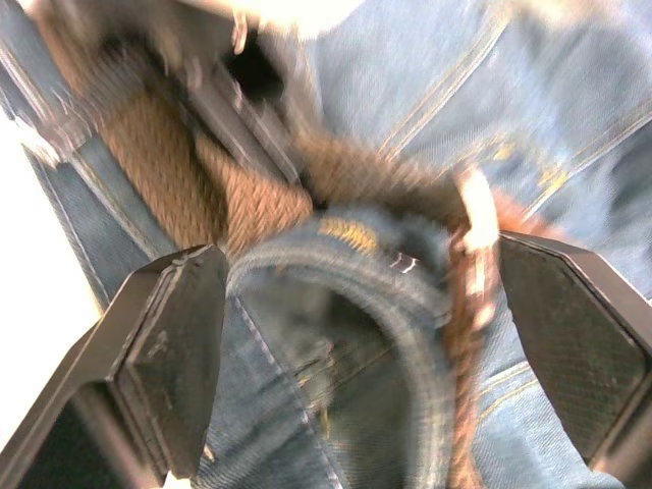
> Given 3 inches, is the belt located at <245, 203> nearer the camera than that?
No
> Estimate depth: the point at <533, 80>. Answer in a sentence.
From the lens, the point at <533, 80> is about 8.9 inches away.
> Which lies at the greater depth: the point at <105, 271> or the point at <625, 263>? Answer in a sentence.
When the point at <105, 271> and the point at <625, 263> are compared by camera distance, the farther is the point at <625, 263>.
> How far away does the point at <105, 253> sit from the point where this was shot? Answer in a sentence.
By my estimate, the point at <105, 253> is 5.6 inches from the camera.
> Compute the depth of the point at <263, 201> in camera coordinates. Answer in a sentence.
From where the picture was taken, the point at <263, 201> is about 5.1 inches away.
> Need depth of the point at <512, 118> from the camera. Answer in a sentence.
The distance between the lens and the point at <512, 118> is 8.4 inches.
